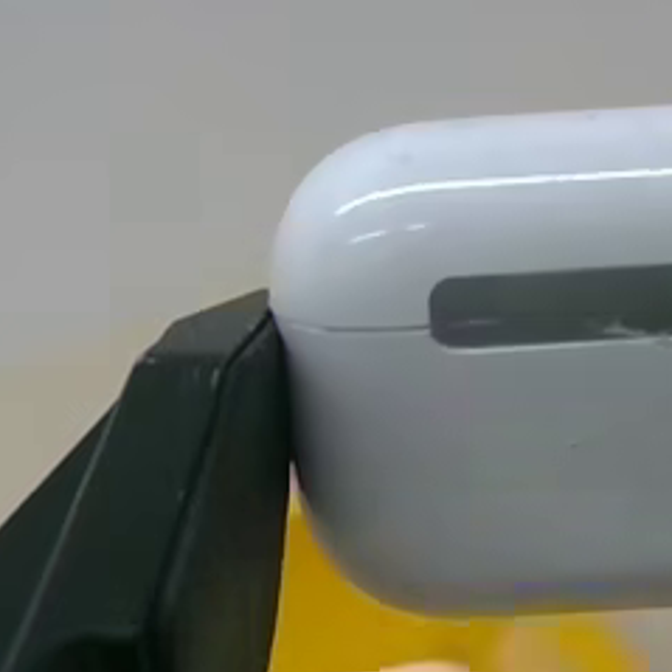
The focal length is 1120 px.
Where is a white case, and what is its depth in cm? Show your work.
Position in the image: (586, 338)
Opposite edges: (570, 112), (600, 606)
Apparent size = √((600 - 570)² + (606 - 112)²) = 495 px
Real size ≈ 4.1 cm
Distance from the camera = focal length × real size / apparent size = 1120 × 4.1 / 495 = 9.3 cm
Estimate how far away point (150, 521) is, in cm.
6.5
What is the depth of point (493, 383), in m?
0.087
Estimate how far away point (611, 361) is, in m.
0.087
